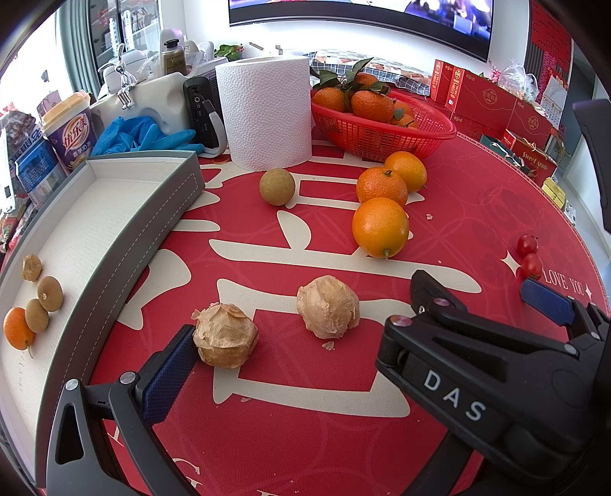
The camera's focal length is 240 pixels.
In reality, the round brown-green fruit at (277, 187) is 2.5 cm wide.
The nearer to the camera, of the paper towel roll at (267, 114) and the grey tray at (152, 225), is the grey tray.
